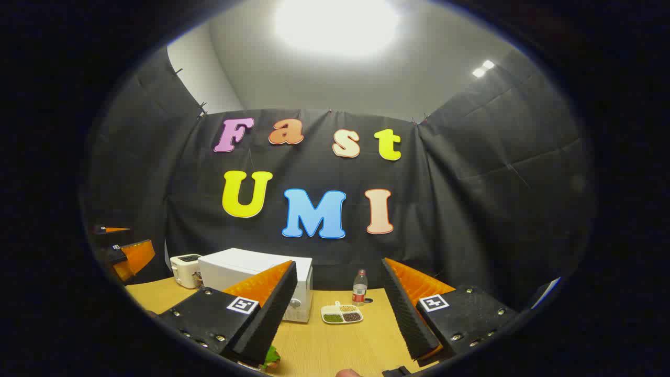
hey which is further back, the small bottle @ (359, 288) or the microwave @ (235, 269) The small bottle
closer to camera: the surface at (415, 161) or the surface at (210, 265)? The surface at (210, 265)
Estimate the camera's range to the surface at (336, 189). About 965 mm
